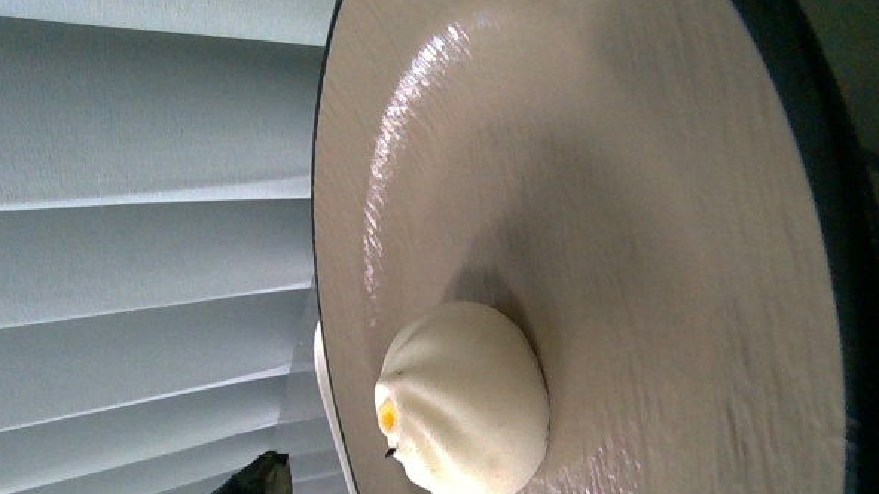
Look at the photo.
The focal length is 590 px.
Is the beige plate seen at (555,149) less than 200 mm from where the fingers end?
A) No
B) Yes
B

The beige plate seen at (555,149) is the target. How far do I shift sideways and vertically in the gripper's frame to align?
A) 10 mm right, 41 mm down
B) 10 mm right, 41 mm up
B

